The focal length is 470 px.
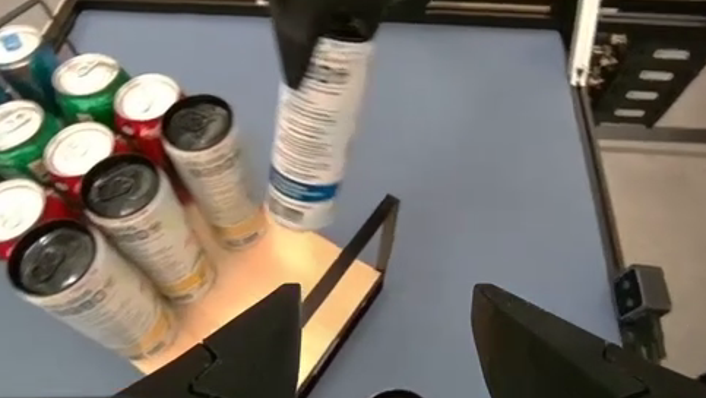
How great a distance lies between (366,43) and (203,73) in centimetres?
41.9

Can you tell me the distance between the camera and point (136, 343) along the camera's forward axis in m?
0.372

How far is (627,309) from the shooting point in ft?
1.501

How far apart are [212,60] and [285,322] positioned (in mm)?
648

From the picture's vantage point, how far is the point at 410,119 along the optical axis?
617mm

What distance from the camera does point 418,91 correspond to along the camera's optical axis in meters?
0.643

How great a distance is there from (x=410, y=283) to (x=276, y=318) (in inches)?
16.76

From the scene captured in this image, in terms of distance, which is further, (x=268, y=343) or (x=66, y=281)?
(x=66, y=281)

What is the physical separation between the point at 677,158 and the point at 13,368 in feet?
5.669

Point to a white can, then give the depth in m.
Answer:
(316, 129), 0.333 m

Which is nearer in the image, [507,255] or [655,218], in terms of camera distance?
[507,255]

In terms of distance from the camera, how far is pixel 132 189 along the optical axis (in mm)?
325

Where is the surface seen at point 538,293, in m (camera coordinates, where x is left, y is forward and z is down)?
(-0.193, 0.492, 0.099)

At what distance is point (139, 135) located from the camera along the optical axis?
0.397m

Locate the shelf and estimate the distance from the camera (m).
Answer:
(295, 271), 0.460 m

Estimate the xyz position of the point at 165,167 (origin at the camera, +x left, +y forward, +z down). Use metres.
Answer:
(0.164, 0.412, -0.027)

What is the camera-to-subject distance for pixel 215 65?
0.662m

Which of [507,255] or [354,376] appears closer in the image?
[354,376]

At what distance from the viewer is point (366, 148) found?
0.592 meters
